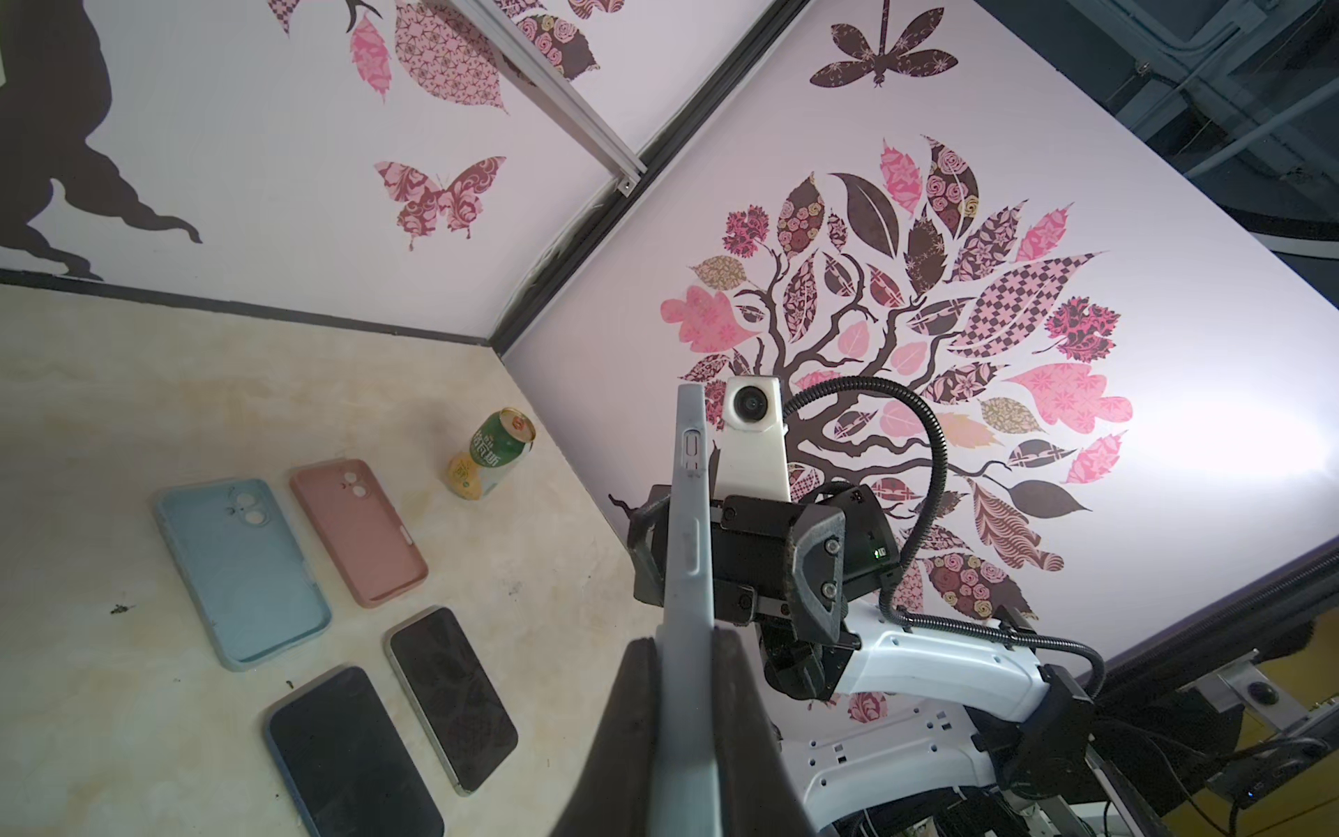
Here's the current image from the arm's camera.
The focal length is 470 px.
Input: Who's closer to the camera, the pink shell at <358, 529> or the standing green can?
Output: the pink shell
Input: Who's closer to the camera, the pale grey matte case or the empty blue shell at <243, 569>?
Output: the pale grey matte case
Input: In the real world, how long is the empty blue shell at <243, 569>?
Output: 6 in
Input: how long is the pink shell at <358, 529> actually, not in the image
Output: 6 in
